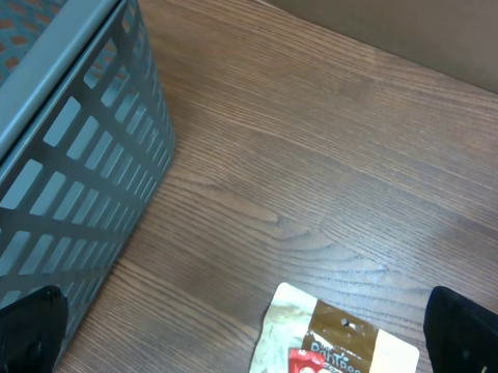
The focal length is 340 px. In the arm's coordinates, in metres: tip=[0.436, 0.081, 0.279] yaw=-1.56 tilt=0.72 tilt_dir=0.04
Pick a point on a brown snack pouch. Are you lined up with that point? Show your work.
Brown snack pouch: at (306, 325)
Where the gripper would land if it went straight down: (245, 286)
Error right in the picture: about 0.063 m
Error up in the picture: about -0.039 m
Picture right, in the arm's axes = (cos(yaw), sin(yaw)) = (cos(-1.56), sin(-1.56)) = (0.011, -1.000)
Picture up, in the arm's axes = (-sin(yaw), cos(yaw)) = (1.000, 0.011)
Move = error right * picture right + error up * picture up = 0.063 * (0.011, -1.000) + (-0.039) * (1.000, 0.011) = (-0.038, -0.063) m
Target = tip + move = (0.436, 0.081) + (-0.038, -0.063) = (0.398, 0.018) m
Length of the move = sqrt((-0.038)^2 + (-0.063)^2) = 0.074 m
Lined up (within 0.02 m)? 0.074 >= 0.02, so no
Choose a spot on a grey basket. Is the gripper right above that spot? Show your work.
Grey basket: at (27, 208)
Where the gripper would land if it went straight down: (245, 286)
Error right in the picture: about -0.121 m
Error up in the picture: about 0.044 m
Picture right, in the arm's axes = (cos(yaw), sin(yaw)) = (cos(-1.56), sin(-1.56)) = (0.011, -1.000)
Picture up, in the arm's axes = (-sin(yaw), cos(yaw)) = (1.000, 0.011)
Move = error right * picture right + error up * picture up = -0.121 * (0.011, -1.000) + 0.044 * (1.000, 0.011) = (0.043, 0.121) m
Target = tip + move = (0.436, 0.081) + (0.043, 0.121) = (0.479, 0.202) m
Length of the move = sqrt(0.043^2 + 0.121^2) = 0.128 m
Lined up (within 0.02 m)? 0.128 >= 0.02, so no
